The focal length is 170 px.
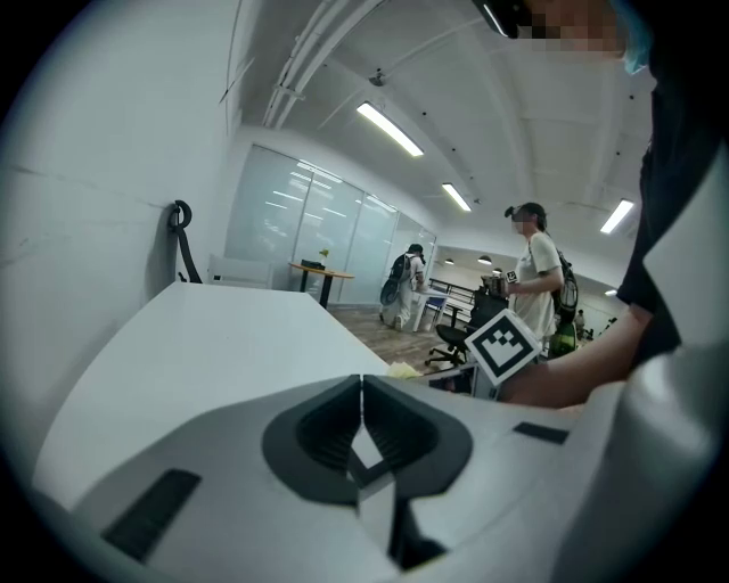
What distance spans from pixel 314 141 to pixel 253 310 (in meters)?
3.067

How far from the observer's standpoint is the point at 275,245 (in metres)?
2.383

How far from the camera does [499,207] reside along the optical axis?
3.856 meters

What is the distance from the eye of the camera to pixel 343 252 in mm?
3172

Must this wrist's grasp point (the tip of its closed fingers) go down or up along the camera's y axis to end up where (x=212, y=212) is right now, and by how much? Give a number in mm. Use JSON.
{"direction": "up", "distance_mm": 1063}

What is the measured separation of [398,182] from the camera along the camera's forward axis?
348.1cm

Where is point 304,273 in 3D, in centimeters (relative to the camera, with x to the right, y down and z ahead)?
(-83.3, -25.0, 232.1)

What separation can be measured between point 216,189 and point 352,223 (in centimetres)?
225.2

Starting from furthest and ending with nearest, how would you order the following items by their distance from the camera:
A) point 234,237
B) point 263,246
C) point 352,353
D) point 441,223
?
point 441,223 → point 263,246 → point 234,237 → point 352,353

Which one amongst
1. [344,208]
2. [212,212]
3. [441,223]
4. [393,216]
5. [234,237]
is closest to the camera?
[212,212]

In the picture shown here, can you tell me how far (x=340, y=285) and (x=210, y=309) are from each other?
2944mm

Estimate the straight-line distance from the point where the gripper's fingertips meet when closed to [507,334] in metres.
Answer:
0.159

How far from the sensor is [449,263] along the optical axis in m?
5.332

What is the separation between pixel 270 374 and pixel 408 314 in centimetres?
272.4

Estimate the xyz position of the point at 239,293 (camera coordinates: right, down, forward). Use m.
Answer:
(-0.482, 0.006, 0.582)

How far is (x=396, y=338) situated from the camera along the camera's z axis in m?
2.456

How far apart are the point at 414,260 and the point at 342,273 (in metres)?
1.159

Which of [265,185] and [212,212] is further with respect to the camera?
[265,185]

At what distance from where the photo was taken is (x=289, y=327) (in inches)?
18.01

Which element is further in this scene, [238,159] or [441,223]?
[441,223]

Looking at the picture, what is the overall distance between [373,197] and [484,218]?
337.7cm

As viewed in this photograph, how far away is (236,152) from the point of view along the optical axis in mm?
1607

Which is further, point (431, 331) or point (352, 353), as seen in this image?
point (431, 331)

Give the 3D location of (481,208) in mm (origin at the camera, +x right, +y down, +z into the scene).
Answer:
(3389, -2405, 4135)

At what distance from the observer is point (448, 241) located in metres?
4.870

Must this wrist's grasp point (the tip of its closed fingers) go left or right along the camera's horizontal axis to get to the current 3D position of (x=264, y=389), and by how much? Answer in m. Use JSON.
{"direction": "left", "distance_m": 0.165}

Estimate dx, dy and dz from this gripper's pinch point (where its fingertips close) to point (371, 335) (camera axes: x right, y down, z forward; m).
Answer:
(0.099, 0.561, 2.251)
